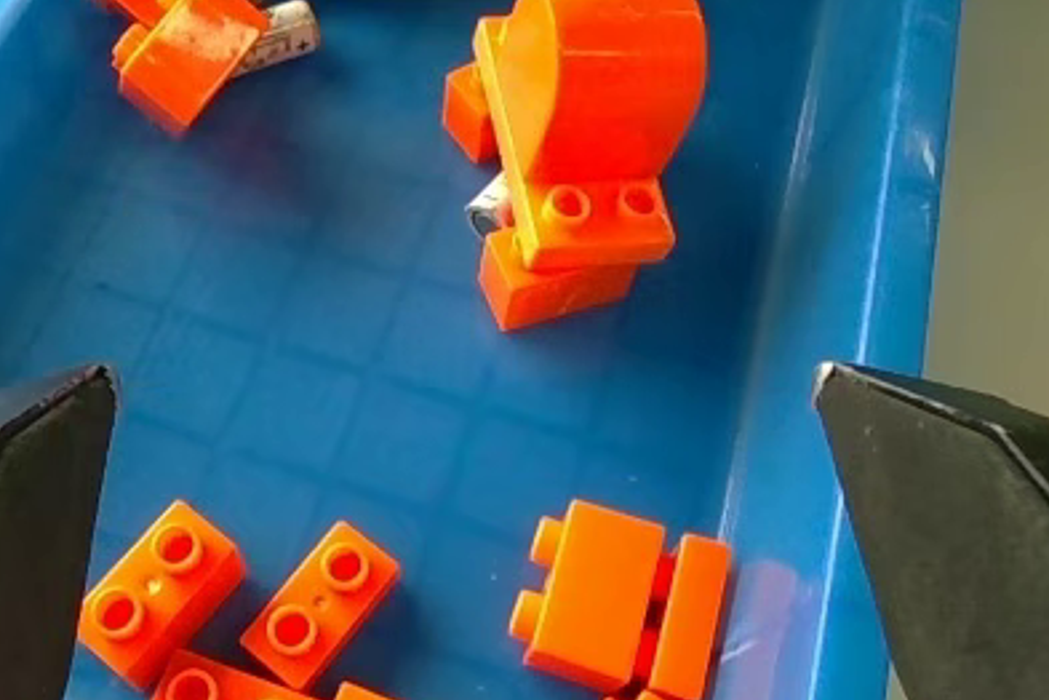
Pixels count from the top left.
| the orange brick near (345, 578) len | 28 mm |
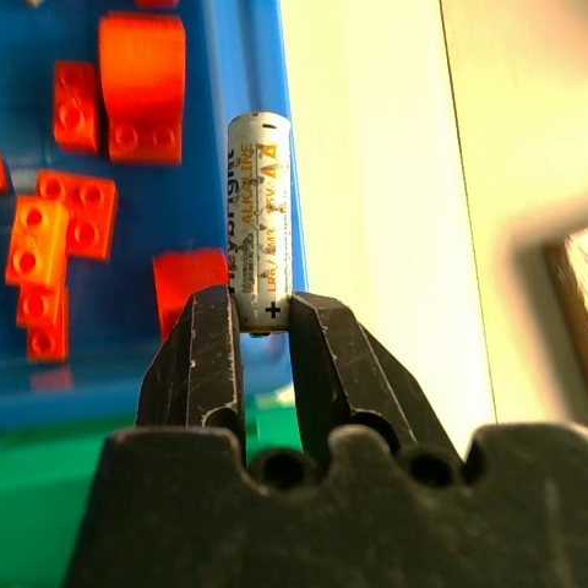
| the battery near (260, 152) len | 51 mm |
